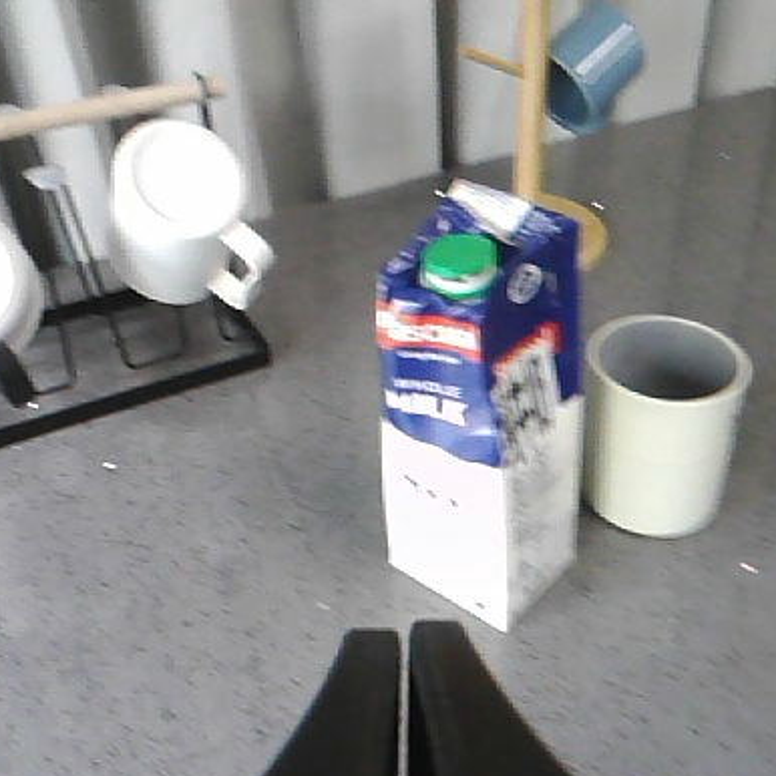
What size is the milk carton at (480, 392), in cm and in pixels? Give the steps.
Real span ≈ 21.5 cm
Edge pixels: (473, 185), (488, 621)
Span in pixels = √((488 − 473)² + (621 − 185)²) = 436 px
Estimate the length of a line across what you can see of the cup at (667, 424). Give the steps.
Real span ≈ 12.3 cm
Edge pixels: (665, 537), (670, 316)
Span in pixels = √((670 − 665)² + (537 − 316)²) = 221 px
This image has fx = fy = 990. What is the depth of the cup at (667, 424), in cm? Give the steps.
Depth = focal length × real span ÷ span in pixels = 990 × 12.3 ÷ 221 = 55.1 cm
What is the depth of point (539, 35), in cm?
69.3
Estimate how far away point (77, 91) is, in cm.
73.7
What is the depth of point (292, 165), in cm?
84.9
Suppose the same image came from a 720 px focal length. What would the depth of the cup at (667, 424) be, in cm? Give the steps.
Depth = focal length × real span ÷ span in pixels = 720 × 12.3 ÷ 221 = 40.1 cm
